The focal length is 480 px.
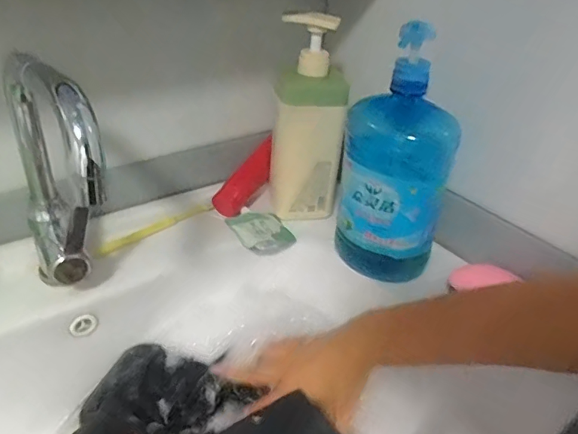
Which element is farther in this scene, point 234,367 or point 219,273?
point 219,273

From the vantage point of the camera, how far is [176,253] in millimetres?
569

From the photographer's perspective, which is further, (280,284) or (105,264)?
(280,284)

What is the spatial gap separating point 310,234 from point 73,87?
14.44 inches

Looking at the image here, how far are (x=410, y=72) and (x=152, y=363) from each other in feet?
1.308

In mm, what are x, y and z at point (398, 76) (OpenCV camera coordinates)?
(103, -131, 451)

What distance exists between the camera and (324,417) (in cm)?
42.9

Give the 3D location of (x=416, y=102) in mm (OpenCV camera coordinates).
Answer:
(124, -111, 467)

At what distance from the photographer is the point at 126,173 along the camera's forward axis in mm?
579

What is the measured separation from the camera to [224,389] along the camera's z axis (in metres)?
0.478

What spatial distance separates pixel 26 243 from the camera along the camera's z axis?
509 millimetres

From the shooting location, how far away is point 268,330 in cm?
51.9

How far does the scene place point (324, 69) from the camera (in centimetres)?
55.3

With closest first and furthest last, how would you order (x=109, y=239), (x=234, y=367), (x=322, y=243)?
(x=234, y=367) < (x=109, y=239) < (x=322, y=243)

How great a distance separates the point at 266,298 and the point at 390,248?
175 millimetres

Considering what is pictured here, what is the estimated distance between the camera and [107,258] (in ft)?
1.739

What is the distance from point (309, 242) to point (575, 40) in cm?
52.5

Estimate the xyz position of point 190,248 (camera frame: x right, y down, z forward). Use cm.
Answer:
(-11.9, 3.8, 57.3)

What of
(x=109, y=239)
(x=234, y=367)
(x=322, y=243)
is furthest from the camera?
(x=322, y=243)

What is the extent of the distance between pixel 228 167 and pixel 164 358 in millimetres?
266

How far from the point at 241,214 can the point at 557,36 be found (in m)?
0.560

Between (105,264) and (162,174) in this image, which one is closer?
(105,264)

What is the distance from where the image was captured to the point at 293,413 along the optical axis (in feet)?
1.381
